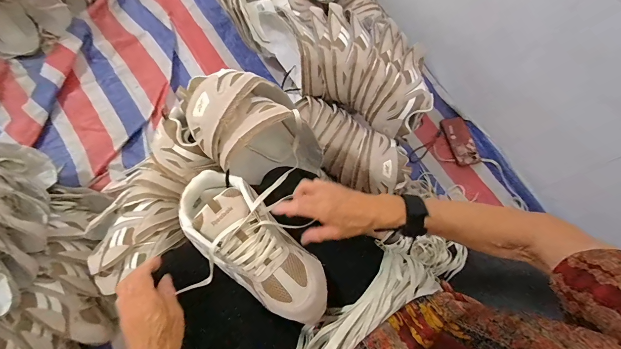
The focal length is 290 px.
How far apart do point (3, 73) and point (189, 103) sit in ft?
3.045

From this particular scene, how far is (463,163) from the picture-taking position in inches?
33.29

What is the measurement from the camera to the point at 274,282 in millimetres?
395

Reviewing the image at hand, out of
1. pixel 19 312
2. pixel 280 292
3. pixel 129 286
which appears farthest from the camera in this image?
pixel 19 312

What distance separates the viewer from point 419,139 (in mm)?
880

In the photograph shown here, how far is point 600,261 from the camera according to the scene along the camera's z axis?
0.819 ft

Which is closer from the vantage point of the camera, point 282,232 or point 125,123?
point 282,232

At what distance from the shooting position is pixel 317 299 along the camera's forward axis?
1.287ft

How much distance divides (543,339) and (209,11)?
3.973 ft

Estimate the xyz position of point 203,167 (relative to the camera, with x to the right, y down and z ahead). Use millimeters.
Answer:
(-185, -12, 498)

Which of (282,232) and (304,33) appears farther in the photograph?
(304,33)

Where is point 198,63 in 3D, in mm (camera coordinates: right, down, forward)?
(-366, -362, 936)

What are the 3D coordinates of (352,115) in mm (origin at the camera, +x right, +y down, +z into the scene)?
(107, -148, 722)

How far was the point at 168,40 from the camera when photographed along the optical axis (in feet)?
3.229

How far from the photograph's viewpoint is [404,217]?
1.198 ft

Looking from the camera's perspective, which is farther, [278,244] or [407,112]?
[407,112]

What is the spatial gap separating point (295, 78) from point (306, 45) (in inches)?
6.28

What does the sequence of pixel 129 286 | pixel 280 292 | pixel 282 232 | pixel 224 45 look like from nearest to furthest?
pixel 129 286
pixel 280 292
pixel 282 232
pixel 224 45

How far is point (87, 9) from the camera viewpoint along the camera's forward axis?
3.143 feet

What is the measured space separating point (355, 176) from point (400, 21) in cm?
68.9

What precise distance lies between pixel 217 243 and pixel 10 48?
3.587ft

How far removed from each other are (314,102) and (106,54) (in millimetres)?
730

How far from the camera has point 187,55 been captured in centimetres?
95.0
